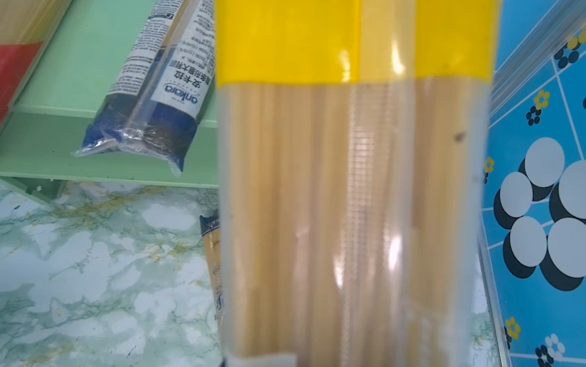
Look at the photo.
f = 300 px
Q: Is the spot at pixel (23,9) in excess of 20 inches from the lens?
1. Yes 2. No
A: 2
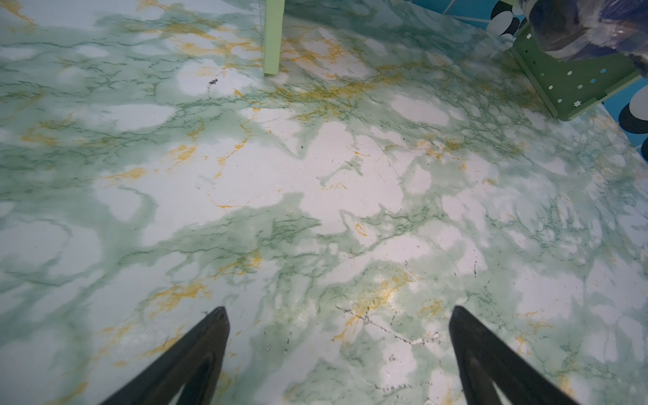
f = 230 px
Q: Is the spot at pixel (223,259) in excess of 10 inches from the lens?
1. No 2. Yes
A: 1
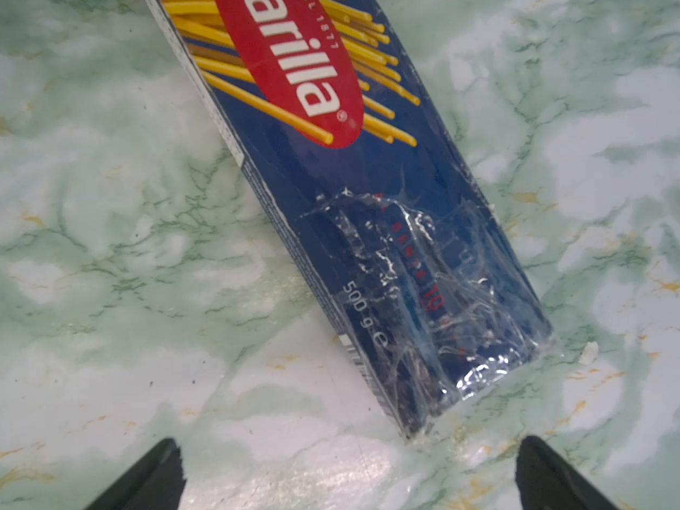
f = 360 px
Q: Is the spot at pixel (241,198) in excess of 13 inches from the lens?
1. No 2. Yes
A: 1
